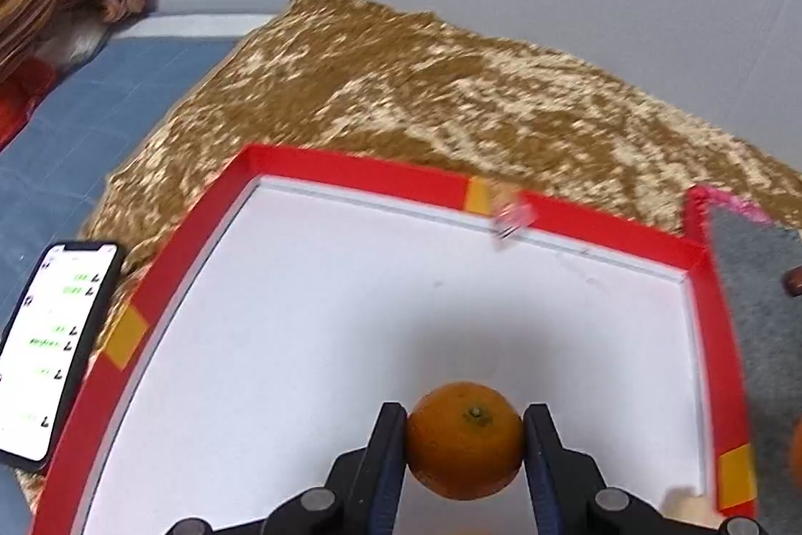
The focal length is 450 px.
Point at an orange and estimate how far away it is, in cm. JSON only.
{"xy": [465, 439], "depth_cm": 10.3}
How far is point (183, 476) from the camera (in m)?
0.12
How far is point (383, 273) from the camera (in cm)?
18.6
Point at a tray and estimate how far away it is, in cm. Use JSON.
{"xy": [711, 362], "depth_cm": 17.4}
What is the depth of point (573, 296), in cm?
19.5
